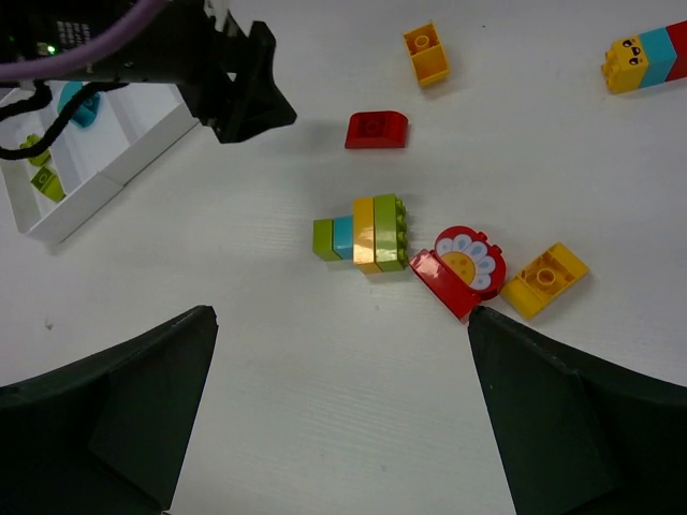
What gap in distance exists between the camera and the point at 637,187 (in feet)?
1.114

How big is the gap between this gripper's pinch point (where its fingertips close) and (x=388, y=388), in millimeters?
232

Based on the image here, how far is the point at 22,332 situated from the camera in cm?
52.9

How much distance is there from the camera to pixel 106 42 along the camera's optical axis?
0.248 metres

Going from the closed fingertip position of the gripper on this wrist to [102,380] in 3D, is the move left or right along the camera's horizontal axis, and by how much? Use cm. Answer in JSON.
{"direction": "left", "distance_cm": 4.7}

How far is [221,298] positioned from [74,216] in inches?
9.83

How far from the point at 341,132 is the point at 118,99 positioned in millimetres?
358

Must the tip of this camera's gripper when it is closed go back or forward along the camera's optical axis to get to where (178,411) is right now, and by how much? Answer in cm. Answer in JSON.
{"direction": "back", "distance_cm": 3.1}

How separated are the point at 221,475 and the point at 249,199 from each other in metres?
0.277

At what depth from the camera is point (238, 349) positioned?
0.417 m

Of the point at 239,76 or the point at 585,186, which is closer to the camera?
the point at 239,76

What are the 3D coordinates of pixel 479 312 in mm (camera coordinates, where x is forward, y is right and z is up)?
(139, 46, -19)

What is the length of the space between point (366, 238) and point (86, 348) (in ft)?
1.174

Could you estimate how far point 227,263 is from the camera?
452 millimetres

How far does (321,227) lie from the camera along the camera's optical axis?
391 millimetres

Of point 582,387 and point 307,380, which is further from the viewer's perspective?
point 307,380

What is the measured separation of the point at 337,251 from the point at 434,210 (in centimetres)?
9.7

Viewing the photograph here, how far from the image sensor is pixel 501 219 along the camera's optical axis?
368 mm

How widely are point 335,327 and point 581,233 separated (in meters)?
0.223

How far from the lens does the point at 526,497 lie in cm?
10.3

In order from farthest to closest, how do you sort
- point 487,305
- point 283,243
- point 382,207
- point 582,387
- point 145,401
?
1. point 283,243
2. point 382,207
3. point 487,305
4. point 145,401
5. point 582,387

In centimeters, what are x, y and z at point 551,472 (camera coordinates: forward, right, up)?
(9.0, 4.6, -4.7)

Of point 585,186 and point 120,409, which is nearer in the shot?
point 120,409

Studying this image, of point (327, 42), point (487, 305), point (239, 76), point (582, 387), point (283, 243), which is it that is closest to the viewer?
point (582, 387)

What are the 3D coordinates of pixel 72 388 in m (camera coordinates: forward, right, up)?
(0.077, -0.049, -0.024)

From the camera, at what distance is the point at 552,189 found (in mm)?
361

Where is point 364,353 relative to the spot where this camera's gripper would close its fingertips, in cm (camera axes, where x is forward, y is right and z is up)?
(22.5, 2.2, -6.6)
